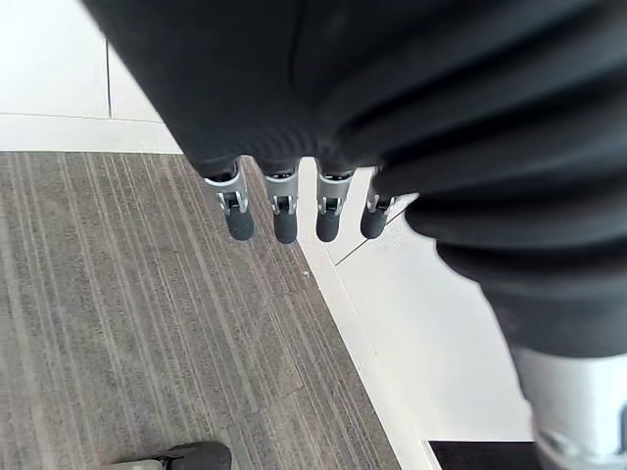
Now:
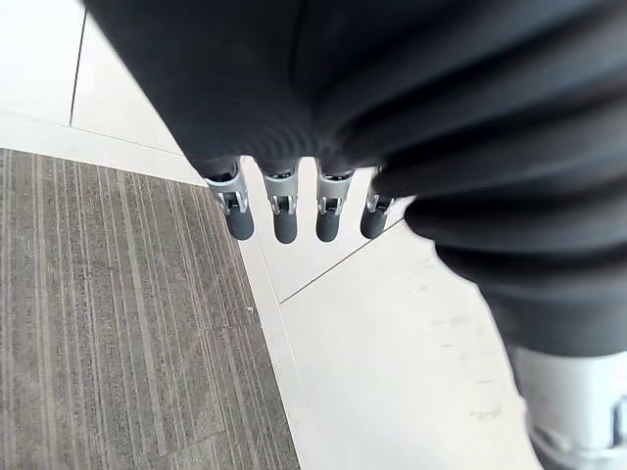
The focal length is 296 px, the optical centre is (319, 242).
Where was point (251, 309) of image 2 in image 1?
[307, 274]
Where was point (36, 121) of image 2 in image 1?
[78, 119]
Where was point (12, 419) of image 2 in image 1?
[126, 395]
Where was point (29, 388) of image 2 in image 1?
[134, 367]
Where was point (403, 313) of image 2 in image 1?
hidden
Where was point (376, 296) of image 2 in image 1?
hidden
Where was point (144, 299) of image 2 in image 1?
[211, 276]
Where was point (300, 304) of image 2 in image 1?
[356, 264]
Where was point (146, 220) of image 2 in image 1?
[197, 201]
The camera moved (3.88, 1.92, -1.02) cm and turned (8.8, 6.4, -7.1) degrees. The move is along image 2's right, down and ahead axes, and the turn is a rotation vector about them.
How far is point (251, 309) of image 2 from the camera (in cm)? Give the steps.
Same point in image 1: (307, 274)
Lens distortion: small
With the camera's turn undone = (307, 274) rotated by (-8.8, -6.4, 7.1) degrees = (266, 318)
Disparity in x = 266 − 251 = 15 px
Pixels from centre = 266 − 319 = -53 px
Depth = (focal length × move right − pixels from centre × move ahead) ÷ disparity = (296 × 3.88 − (-53) × (-1.02)) ÷ 15 = (1148.48 − 54.06) ÷ 15 = 1094.42 ÷ 15 = 73.0 cm
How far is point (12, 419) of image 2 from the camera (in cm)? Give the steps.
Same point in image 1: (126, 395)
Lens distortion: too large to triangulate
Depth by eye ≈ 39.7 cm
